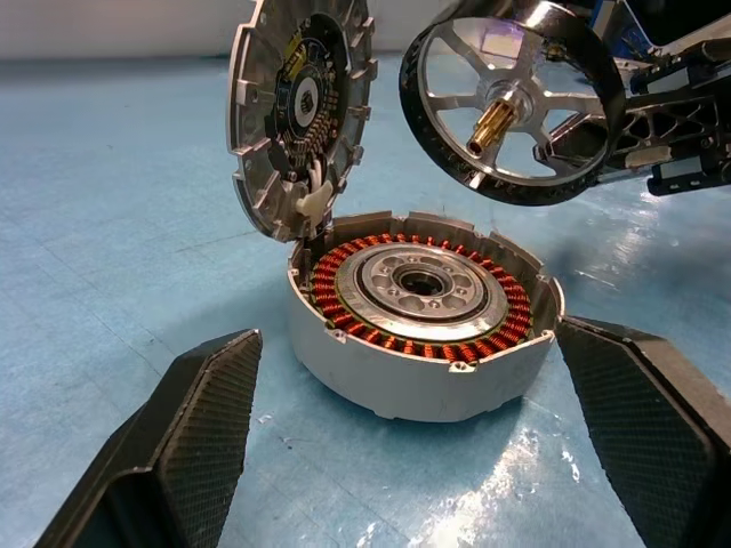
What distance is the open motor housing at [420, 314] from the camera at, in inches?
Approx. 5.6 inches
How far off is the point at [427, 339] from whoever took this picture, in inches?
Approx. 5.3 inches
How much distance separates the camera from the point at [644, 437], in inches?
Approx. 2.9 inches
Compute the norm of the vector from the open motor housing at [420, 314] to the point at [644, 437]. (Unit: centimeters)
Approx. 7.6 centimeters
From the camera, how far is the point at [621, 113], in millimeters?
Approx. 147 millimeters
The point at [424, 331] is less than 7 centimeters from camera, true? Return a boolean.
False
